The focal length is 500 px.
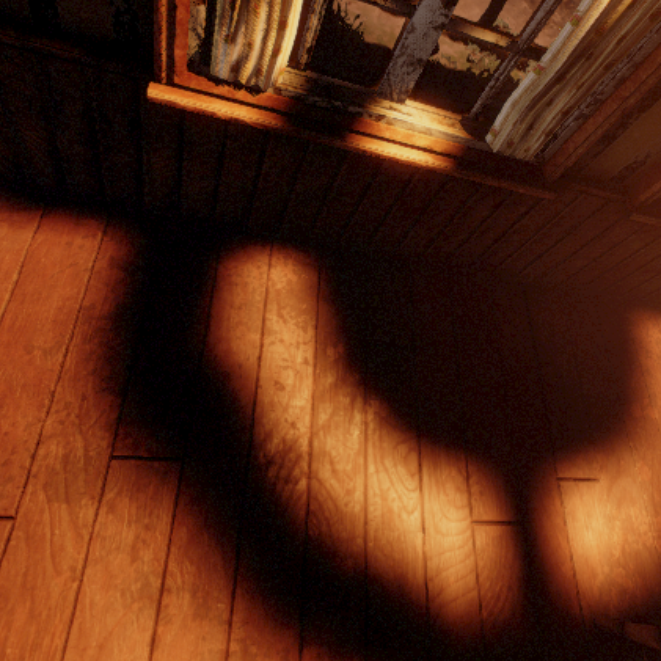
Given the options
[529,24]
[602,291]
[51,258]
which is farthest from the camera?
[602,291]

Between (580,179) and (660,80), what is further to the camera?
(580,179)

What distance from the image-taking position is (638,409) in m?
2.74

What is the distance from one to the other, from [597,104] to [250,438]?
6.02ft

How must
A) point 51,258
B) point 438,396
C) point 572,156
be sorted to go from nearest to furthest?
point 572,156
point 51,258
point 438,396

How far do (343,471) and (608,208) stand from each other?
1685 mm

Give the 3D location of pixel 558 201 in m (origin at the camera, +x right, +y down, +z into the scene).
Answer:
(1.04, -0.59, 2.16)

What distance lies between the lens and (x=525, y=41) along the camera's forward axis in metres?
1.49

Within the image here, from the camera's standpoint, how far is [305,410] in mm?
2241

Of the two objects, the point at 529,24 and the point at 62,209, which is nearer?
the point at 529,24

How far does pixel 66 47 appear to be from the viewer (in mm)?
1574

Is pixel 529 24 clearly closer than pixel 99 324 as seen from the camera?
Yes

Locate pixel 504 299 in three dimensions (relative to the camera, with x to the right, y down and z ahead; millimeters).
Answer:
(998, -185, 2776)

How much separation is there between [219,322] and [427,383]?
3.34ft

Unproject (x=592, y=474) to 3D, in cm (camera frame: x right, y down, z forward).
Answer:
(132, 71, 251)

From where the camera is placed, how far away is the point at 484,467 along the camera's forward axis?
2365 millimetres

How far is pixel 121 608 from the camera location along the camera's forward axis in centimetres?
183

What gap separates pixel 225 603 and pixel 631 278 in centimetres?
260

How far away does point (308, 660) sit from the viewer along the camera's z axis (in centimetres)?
192

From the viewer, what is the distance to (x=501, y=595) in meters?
2.18

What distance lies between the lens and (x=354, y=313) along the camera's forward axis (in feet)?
8.14

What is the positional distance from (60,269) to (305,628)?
1.69 metres

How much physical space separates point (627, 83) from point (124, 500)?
226 centimetres
